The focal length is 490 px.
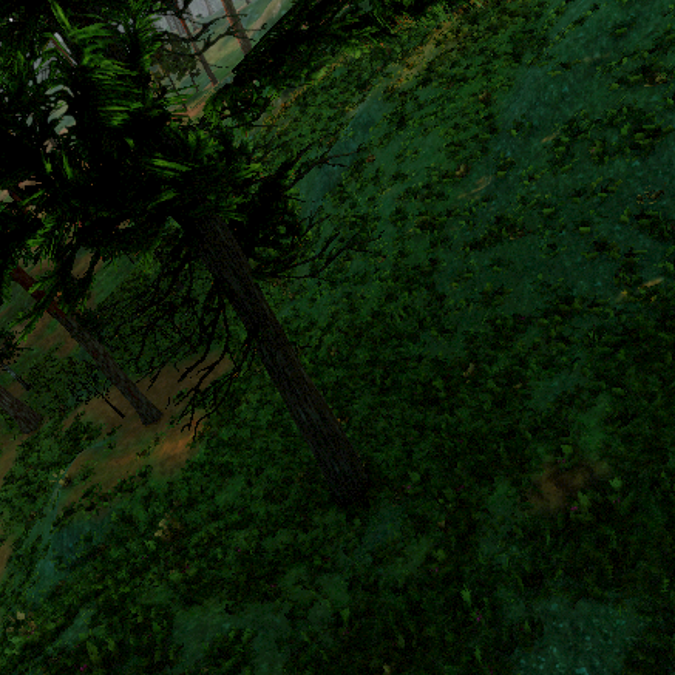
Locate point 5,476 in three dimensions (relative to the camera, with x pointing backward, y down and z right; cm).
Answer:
(-2570, 737, -1749)

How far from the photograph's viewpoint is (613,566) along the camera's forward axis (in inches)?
273

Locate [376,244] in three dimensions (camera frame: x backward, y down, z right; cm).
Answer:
(-1863, -344, 145)

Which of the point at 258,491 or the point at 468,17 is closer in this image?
the point at 258,491

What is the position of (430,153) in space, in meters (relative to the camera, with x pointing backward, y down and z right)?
(-18.25, -6.67, 3.38)

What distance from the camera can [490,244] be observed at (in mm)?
14169

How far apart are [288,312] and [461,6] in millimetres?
15685

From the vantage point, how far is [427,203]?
17.1 meters

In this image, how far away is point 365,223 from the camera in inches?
775

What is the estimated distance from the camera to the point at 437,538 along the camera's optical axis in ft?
31.7

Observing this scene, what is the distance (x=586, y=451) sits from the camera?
8909 millimetres

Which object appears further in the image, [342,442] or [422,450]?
[422,450]

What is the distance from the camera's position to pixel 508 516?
8950mm

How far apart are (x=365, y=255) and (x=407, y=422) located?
7.81 meters

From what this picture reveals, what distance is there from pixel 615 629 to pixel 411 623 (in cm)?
311

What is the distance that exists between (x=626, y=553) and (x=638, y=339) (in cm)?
467

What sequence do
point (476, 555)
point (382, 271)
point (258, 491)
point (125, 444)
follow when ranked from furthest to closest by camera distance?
point (125, 444) > point (382, 271) > point (258, 491) > point (476, 555)

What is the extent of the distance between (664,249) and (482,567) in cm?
778

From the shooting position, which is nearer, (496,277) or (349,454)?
(349,454)

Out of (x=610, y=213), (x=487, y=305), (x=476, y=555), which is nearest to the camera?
(x=476, y=555)

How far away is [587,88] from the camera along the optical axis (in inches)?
541

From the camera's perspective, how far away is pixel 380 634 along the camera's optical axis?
8.15m

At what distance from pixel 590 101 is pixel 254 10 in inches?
2864
